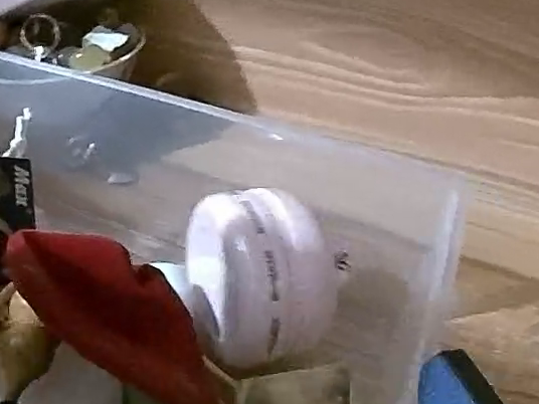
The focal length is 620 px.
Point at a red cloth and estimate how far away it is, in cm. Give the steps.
Position in the image: (130, 309)
Edge pixels: (9, 237), (234, 391)
Span in pixels = sqrt((234 - 9)**2 + (391 - 237)**2) = 273 px
Actual span ~ 8.2 cm
Distance from the camera = focal length * actual span / span in pixels = 620 * 8.2 / 273 = 18.6 cm
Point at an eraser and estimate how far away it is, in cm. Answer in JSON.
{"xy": [301, 401], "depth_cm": 19.3}
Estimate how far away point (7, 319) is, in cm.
18.4
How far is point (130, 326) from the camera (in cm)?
17.8
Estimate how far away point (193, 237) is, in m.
0.211
